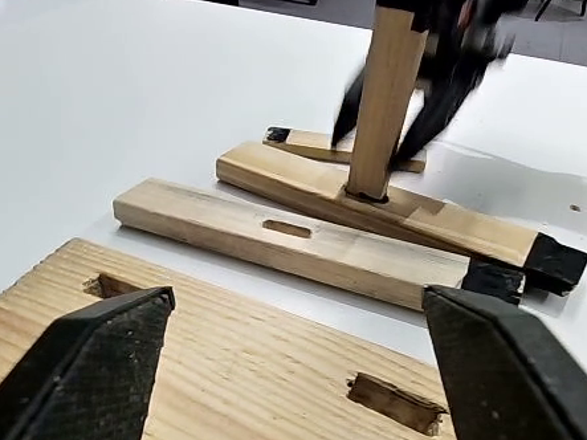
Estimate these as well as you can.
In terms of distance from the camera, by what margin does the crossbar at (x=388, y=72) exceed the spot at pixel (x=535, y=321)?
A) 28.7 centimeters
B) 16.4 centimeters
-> B)
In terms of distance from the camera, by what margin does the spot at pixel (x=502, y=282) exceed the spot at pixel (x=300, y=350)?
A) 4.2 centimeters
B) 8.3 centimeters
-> A)
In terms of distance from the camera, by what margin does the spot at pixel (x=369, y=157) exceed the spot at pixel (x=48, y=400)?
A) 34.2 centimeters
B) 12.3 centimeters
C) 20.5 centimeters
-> C)
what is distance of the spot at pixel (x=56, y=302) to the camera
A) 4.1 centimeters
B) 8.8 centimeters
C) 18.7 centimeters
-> C)
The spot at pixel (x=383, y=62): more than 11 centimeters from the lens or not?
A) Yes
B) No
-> A)
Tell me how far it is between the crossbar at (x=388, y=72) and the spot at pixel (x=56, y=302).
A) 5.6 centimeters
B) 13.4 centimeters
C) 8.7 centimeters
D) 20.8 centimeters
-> D)
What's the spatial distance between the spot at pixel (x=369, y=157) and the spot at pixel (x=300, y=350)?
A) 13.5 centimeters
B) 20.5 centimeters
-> A)
